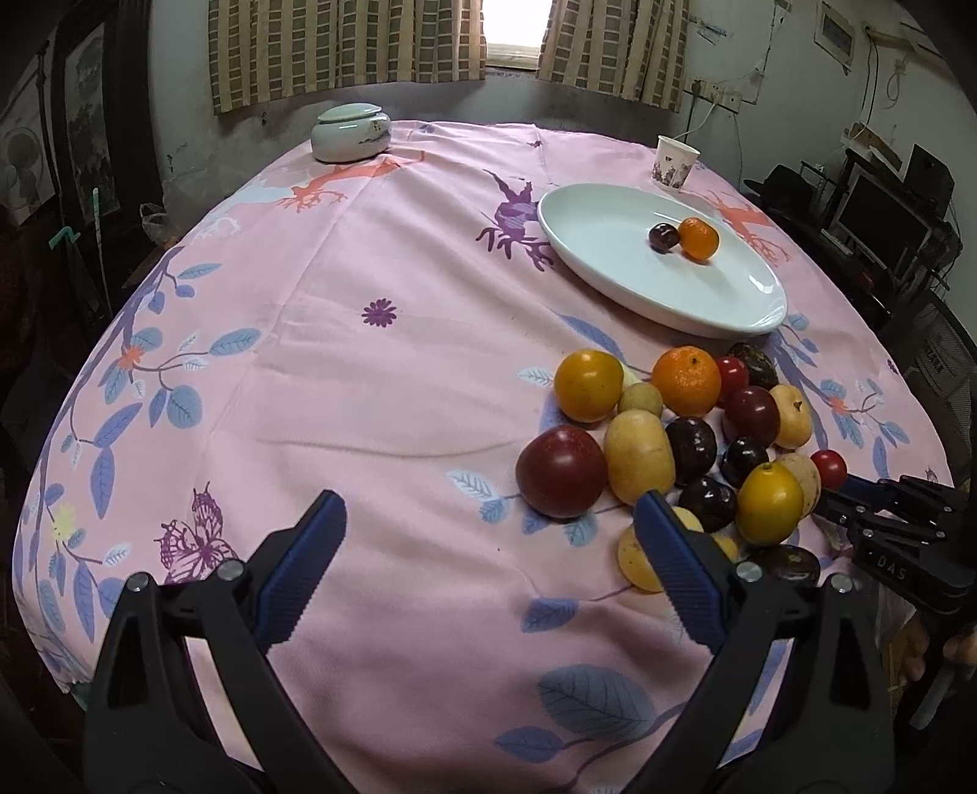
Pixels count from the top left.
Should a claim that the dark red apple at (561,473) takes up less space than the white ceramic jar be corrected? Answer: no
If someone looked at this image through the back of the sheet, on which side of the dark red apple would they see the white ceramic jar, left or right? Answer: right
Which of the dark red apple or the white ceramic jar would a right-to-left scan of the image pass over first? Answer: the dark red apple
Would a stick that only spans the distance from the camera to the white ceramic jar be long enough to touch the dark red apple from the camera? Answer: yes
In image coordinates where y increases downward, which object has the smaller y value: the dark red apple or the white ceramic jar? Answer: the white ceramic jar
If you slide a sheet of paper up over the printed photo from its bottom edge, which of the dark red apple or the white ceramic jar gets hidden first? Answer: the dark red apple
